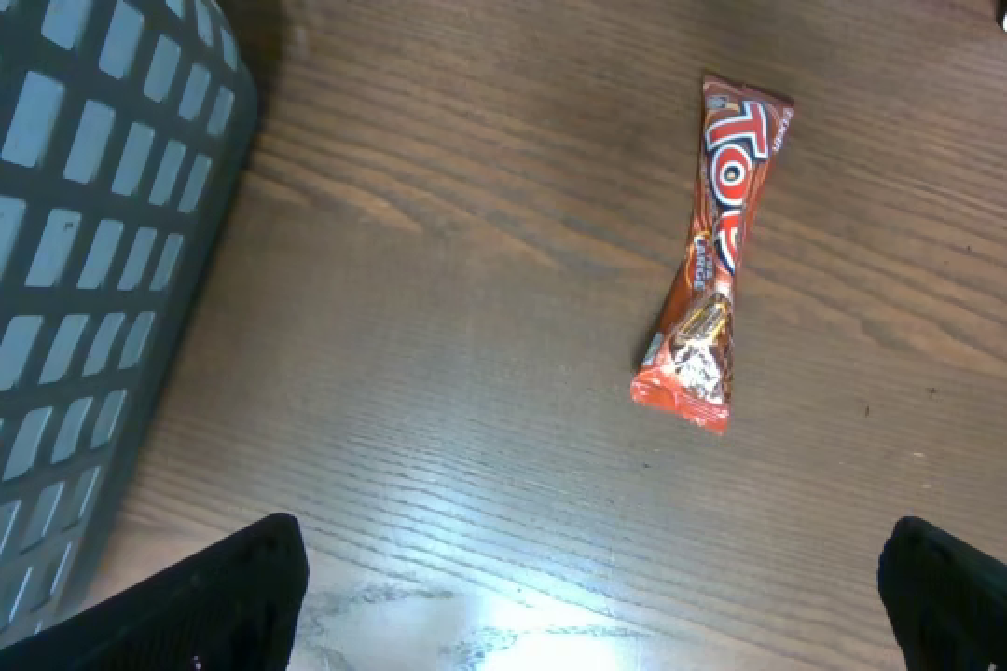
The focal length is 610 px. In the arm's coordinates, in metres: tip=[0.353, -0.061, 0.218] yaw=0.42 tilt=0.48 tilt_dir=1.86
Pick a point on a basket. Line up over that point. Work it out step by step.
Basket: pixel (82, 280)
Spot straight below the gripper: (557, 406)
Offset right in the image ≈ -0.172 m
Offset up in the image ≈ 0.053 m
Image right, in the arm's axes = (cos(yaw), sin(yaw)) = (cos(0.42), sin(0.42)) = (0.913, 0.408)
Image up, in the arm's axes = (-sin(yaw), cos(yaw)) = (-0.408, 0.913)
Move = offset right × image right + offset up × image up = -0.172 × (0.913, 0.408) + 0.053 × (-0.408, 0.913) = (-0.179, -0.022) m
Target = tip + move = (0.353, -0.061) + (-0.179, -0.022) = (0.174, -0.083) m
Length of the move = √((-0.179)² + (-0.022)²) = 0.180 m
Lined up already (within 0.02 m)? 0.180 ≥ 0.02, so no
